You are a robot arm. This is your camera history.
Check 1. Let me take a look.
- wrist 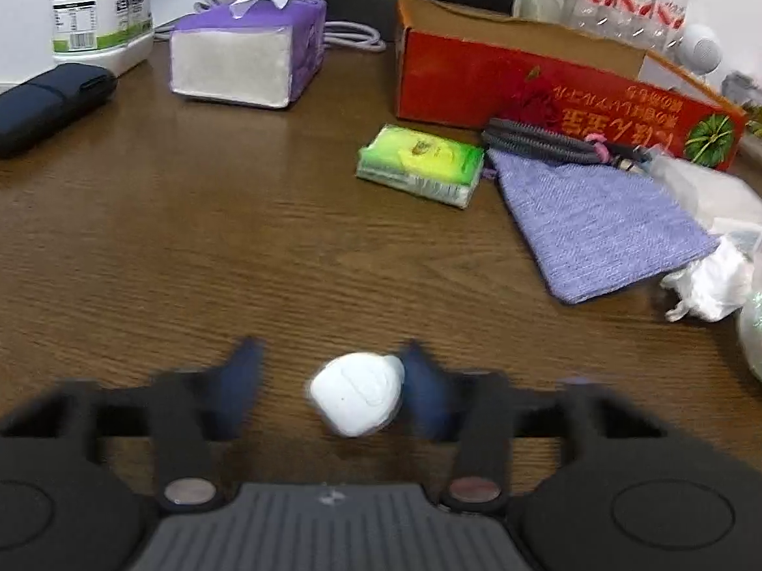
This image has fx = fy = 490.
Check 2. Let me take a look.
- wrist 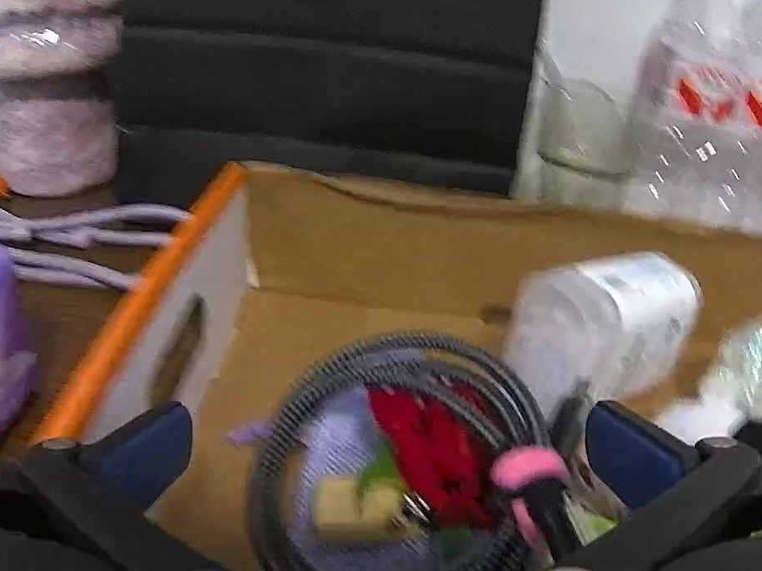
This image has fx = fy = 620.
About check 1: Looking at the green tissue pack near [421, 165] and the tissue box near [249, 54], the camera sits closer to the green tissue pack.
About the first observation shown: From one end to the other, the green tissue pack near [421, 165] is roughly 6.9 centimeters.
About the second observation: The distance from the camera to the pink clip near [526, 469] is 15.0 centimeters.
